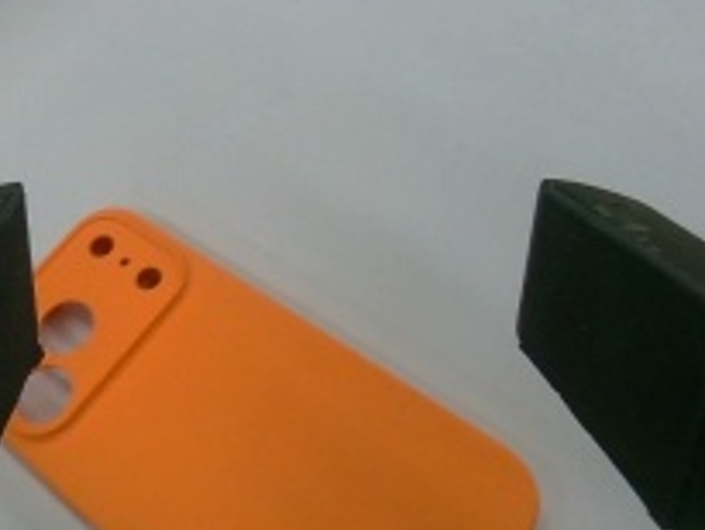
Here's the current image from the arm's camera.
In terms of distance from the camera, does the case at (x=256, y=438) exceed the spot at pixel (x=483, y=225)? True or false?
false
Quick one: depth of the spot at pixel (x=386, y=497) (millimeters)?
176
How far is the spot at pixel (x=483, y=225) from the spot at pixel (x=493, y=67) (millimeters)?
61
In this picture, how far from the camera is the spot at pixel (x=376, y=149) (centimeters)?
23.8
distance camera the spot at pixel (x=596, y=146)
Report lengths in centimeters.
23.0
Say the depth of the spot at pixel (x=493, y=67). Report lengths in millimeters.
250
